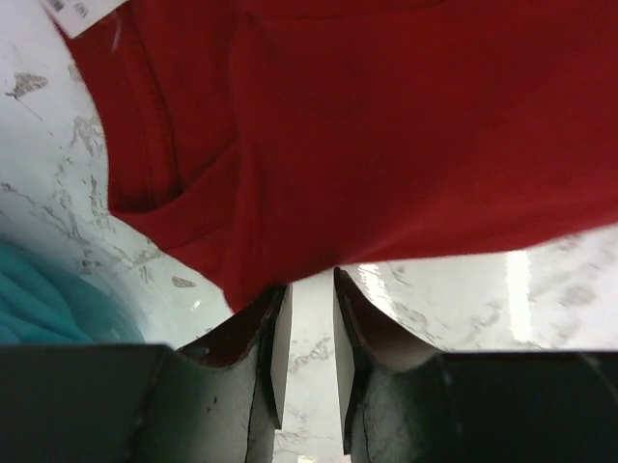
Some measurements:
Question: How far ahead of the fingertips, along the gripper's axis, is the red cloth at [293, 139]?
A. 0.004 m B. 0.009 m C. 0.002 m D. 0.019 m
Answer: D. 0.019 m

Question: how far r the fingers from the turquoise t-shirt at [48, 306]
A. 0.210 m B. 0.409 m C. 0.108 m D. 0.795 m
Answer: C. 0.108 m

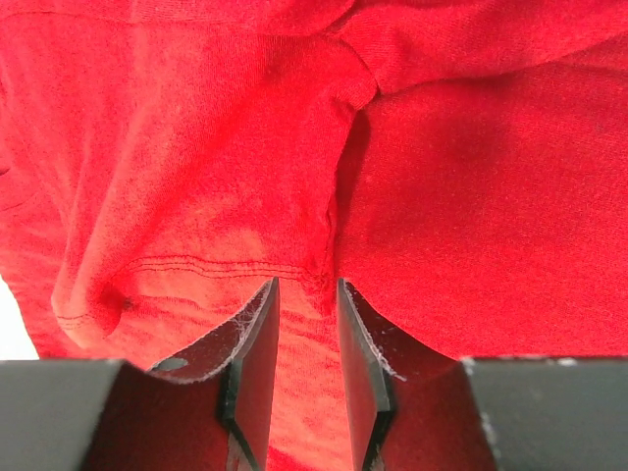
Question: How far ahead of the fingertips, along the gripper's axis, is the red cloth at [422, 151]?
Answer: 0.030 m

